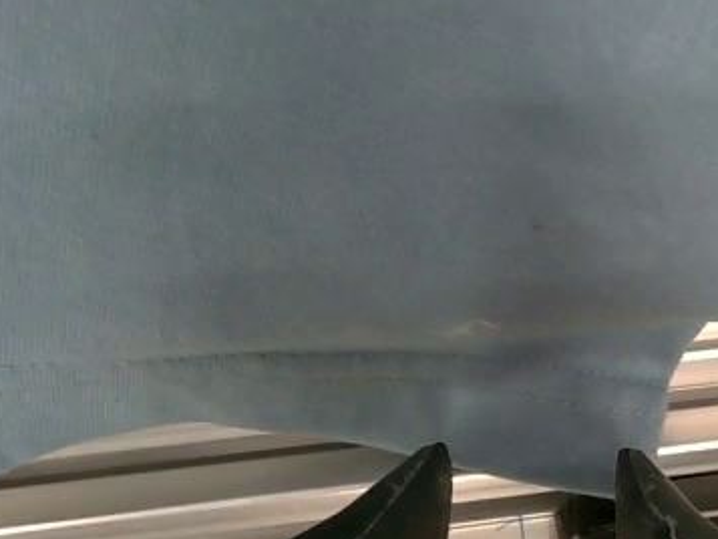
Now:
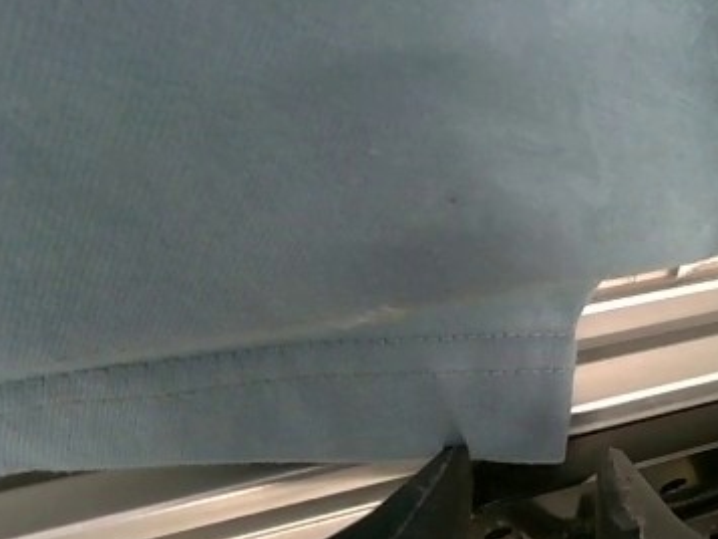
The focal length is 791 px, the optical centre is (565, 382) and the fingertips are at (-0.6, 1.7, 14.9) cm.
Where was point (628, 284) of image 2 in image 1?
out of view
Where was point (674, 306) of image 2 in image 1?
out of view
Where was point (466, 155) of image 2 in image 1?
[549, 191]
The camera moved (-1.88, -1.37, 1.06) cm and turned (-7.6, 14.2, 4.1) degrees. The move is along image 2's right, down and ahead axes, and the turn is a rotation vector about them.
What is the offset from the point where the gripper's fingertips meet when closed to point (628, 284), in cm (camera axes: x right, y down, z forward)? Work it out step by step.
In image 1: out of view, so can't triangulate
Estimated depth ≈ 15.5 cm
Right of the camera = (x - centre x) · depth / focal length = (628 - 565) · 15.5 / 791 = 1.2 cm
Down from the camera = (y - centre y) · depth / focal length = (284 - 382) · 15.5 / 791 = -1.9 cm
Offset = (right, down, depth) - fingertips = (1.2, -1.9, 15.5) - (-0.6, 1.7, 14.9) = (1.8, -3.6, 0.6) cm
Would closing now pinch that exact spot? no
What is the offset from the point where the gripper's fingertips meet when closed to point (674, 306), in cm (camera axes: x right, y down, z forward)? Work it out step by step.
In image 1: out of view, so can't triangulate
Estimated depth ≈ 16.4 cm
Right of the camera = (x - centre x) · depth / focal length = (674 - 565) · 16.4 / 791 = 2.3 cm
Down from the camera = (y - centre y) · depth / focal length = (306 - 382) · 16.4 / 791 = -1.6 cm
Offset = (right, down, depth) - fingertips = (2.3, -1.6, 16.4) - (-0.6, 1.7, 14.9) = (2.9, -3.3, 1.5) cm
Would closing now pinch that exact spot? no
